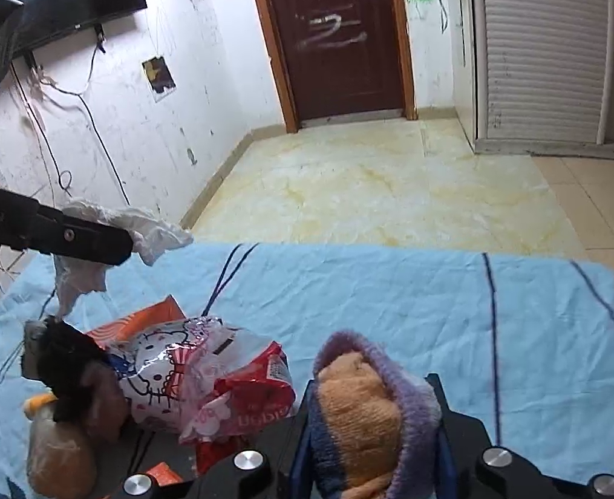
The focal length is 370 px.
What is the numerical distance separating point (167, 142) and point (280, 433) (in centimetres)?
185.5

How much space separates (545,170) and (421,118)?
0.975 m

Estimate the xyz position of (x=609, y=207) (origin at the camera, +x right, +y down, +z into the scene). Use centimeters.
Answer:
(133.5, -24.3, 126.3)

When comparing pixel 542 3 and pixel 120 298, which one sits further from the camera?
pixel 542 3

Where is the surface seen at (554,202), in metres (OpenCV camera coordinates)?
(1.072, -0.241, 1.373)

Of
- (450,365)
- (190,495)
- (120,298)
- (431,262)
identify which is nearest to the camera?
(190,495)

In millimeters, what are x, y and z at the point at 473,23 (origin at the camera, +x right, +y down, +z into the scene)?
(708, -1096, 1382)

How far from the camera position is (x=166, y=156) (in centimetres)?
169.5

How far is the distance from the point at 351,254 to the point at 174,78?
1.918 m

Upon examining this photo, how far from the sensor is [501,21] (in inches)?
52.46

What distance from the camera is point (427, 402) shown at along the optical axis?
8.5 centimetres

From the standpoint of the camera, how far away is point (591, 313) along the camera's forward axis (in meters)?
0.147

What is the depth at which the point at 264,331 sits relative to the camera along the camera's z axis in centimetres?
19.9

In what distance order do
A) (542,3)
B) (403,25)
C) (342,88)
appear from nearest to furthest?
(542,3) < (403,25) < (342,88)

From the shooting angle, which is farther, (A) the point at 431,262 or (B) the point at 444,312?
(A) the point at 431,262

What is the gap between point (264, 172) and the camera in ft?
7.091

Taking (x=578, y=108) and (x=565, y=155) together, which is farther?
(x=565, y=155)

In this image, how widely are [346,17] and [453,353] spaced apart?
7.973 ft

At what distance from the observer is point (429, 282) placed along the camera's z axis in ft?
0.636

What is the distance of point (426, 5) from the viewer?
72.44 inches

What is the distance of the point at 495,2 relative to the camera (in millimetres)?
1281

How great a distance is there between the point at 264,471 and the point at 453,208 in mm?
1558

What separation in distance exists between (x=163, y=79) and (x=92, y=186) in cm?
73.7
